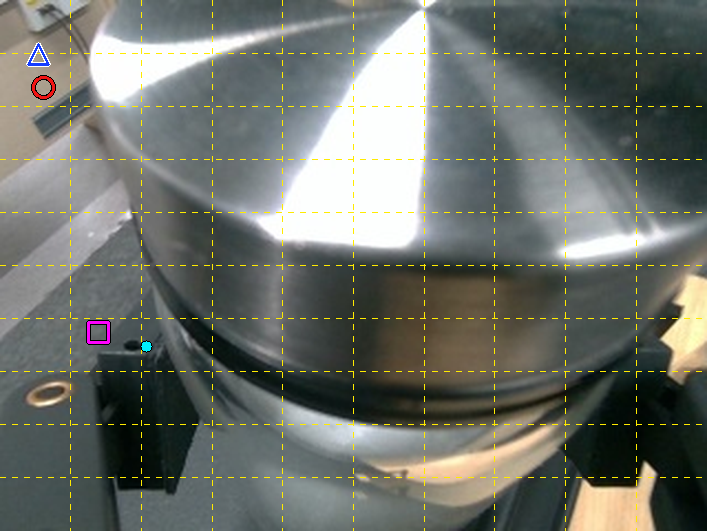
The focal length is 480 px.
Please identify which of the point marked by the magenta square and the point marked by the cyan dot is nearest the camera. point marked by the cyan dot
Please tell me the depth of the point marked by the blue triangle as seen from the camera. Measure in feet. 4.2
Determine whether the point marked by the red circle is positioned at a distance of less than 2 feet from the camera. No.
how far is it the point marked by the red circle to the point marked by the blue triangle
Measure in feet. 0.3
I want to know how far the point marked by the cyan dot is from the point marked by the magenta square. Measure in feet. 5.1
